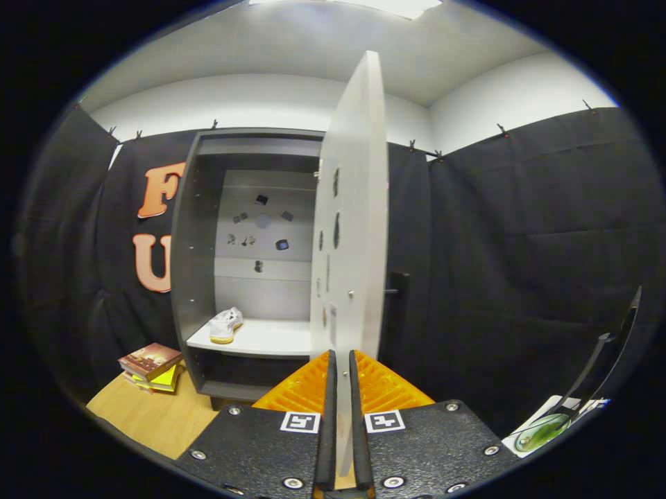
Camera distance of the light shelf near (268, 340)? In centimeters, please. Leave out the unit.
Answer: 53.4
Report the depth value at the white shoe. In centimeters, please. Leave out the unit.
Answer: 51.5
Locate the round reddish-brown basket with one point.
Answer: not found
